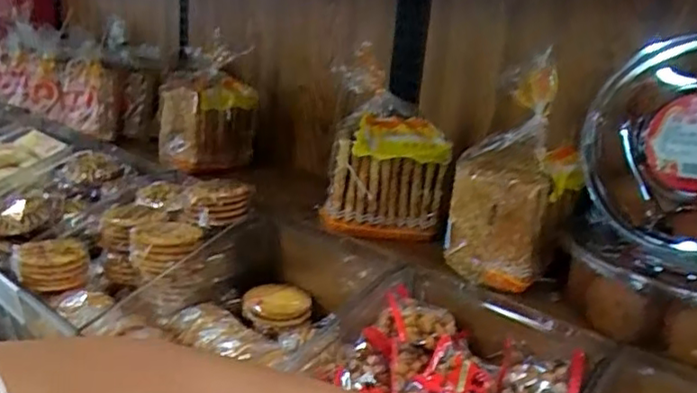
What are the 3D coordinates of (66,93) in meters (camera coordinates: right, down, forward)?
(-0.560, -0.205, 1.233)

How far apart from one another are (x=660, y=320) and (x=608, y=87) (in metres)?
0.256

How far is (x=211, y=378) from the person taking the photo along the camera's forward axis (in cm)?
32.0

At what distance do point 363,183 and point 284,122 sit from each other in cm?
42.8

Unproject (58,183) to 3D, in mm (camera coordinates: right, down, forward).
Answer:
(-483, -22, 1035)

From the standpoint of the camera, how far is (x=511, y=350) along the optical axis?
63.7cm

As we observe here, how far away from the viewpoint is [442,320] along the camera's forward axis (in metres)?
0.649

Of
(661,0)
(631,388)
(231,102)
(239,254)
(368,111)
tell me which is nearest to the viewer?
(631,388)

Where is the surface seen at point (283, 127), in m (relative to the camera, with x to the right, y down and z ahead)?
(-0.126, -0.133, 1.204)

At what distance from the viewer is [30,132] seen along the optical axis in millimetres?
1213

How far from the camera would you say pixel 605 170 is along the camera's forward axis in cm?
71.1

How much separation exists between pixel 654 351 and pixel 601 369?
71 mm

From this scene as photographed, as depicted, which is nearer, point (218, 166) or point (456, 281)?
point (456, 281)

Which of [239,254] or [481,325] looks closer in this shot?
[481,325]

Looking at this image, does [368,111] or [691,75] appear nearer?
[691,75]

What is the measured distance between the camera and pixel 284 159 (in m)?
1.247

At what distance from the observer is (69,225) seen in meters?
0.886

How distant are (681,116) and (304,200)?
0.592 metres

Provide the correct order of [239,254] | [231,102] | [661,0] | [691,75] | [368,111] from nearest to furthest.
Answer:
1. [691,75]
2. [661,0]
3. [368,111]
4. [239,254]
5. [231,102]

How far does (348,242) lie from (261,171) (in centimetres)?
38.6

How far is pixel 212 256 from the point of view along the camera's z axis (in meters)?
0.848

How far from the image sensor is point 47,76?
4.086ft

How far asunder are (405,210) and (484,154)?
0.162 m
